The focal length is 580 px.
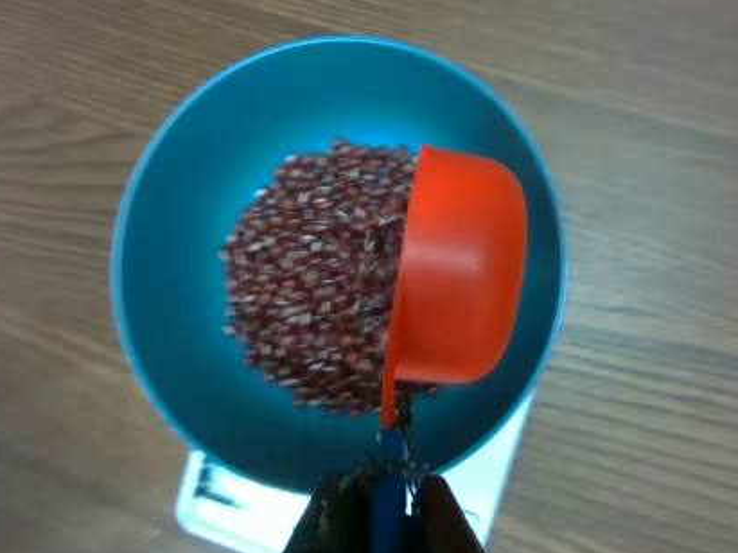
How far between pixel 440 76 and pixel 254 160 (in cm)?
9.7

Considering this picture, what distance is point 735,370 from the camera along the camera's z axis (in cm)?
27.5

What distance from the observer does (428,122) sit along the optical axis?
249 millimetres

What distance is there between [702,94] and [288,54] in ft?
0.696

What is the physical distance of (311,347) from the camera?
258 mm

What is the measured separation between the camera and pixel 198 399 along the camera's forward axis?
0.234m

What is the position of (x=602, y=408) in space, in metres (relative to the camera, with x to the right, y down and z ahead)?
(0.118, 0.066, 0.285)

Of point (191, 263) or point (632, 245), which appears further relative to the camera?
point (632, 245)

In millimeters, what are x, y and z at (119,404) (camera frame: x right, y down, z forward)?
(-139, 72, 331)

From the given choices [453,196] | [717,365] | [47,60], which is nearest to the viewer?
[453,196]

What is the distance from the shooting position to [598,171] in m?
0.295

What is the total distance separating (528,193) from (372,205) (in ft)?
0.246

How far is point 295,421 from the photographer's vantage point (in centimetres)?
25.3

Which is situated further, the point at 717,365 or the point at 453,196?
the point at 717,365

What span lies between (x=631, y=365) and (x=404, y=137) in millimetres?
159

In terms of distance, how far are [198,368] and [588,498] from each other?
0.650 feet

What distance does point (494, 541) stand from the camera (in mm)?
289

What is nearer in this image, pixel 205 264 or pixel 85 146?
pixel 205 264

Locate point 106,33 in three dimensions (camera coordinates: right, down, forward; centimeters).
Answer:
(-15.3, -14.2, 35.2)

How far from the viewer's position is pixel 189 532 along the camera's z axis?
1.042 feet

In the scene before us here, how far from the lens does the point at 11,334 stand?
34.7 cm

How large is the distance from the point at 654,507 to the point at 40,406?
1.105 ft

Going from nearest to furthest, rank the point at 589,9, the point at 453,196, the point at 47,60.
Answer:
the point at 453,196
the point at 589,9
the point at 47,60
